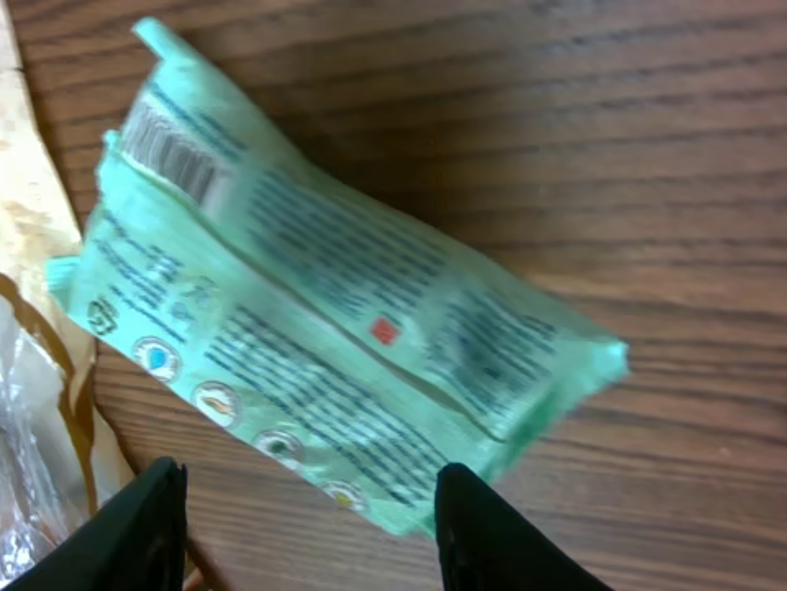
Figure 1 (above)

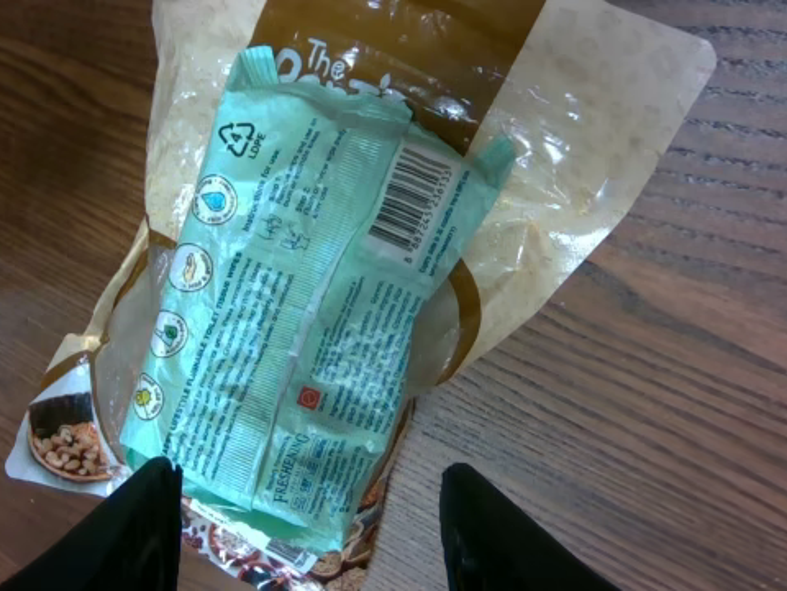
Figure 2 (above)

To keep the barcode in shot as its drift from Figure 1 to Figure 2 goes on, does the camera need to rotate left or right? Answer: Right
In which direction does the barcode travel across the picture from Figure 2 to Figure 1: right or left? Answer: Left
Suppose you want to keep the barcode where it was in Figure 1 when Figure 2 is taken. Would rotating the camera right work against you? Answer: No
